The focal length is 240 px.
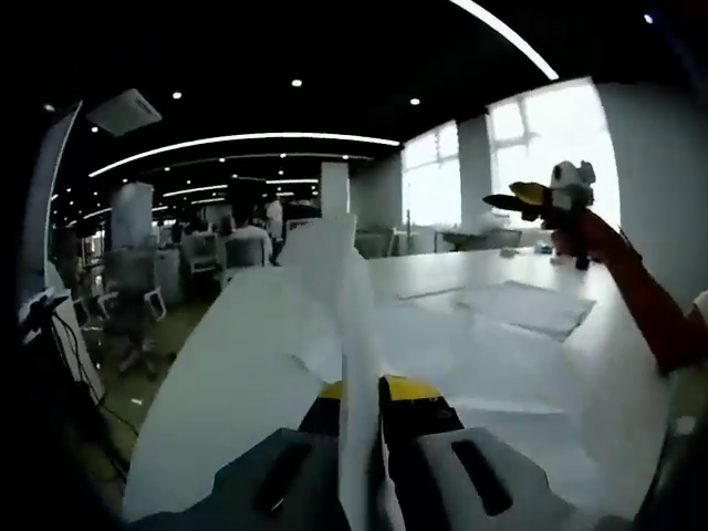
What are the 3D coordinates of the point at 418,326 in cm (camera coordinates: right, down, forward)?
(7.4, 10.4, 38.7)

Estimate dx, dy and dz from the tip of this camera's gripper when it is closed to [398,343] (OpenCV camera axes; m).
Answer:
(0.037, 0.064, 0.208)

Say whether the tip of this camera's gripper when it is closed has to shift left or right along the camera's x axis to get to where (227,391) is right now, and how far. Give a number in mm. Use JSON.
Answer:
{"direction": "left", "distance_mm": 168}

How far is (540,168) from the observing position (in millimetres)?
2032

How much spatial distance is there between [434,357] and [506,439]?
0.160m

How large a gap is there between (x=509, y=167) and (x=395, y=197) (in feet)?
9.633

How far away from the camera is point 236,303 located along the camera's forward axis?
0.493 meters

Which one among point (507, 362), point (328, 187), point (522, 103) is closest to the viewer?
point (507, 362)

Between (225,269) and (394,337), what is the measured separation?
6.920 ft

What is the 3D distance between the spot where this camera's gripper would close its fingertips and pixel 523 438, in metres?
0.168

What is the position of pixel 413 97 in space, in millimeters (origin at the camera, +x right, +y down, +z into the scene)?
(495, -2219, 2465)

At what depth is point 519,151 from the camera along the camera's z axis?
2.249 metres

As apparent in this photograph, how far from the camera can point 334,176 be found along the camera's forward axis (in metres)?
5.632

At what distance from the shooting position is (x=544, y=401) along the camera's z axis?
0.168 metres

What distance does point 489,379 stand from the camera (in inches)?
8.92

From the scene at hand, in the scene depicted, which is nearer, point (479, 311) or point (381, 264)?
point (479, 311)

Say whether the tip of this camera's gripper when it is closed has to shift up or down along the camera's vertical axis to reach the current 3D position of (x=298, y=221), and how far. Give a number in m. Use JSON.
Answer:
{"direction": "up", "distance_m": 0.500}

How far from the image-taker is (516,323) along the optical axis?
0.364m

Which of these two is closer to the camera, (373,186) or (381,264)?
(381,264)

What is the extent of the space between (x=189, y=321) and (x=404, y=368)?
110.20 inches

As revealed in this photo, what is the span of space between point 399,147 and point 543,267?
4.670 metres

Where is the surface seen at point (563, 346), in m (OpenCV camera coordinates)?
(0.293, 0.125, 0.258)

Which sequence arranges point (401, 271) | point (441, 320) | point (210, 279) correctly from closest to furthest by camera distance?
point (441, 320)
point (401, 271)
point (210, 279)

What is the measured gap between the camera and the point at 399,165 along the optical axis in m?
4.779

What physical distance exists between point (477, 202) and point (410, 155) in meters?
2.103

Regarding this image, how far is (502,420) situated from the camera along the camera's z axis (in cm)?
16.0
